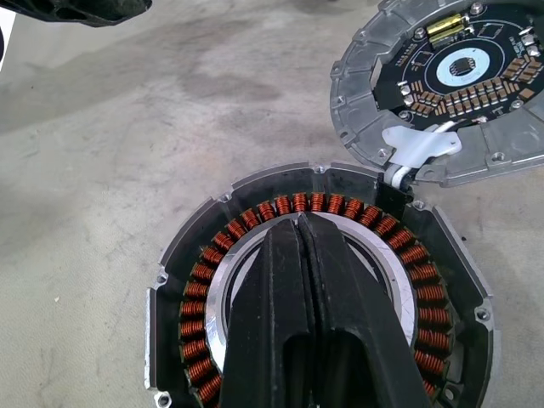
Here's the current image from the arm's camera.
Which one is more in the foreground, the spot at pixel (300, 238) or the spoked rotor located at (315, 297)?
The spoked rotor located at (315, 297), I think.
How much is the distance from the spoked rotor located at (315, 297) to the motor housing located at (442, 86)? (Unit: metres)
Roughly 0.076 m in a straight line.
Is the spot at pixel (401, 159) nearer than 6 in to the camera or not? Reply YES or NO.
YES.
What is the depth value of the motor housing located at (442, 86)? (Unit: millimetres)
97 mm from the camera.
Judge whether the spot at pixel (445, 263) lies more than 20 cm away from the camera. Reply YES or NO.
NO.
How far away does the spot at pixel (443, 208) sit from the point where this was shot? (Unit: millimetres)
Depth: 112 mm.
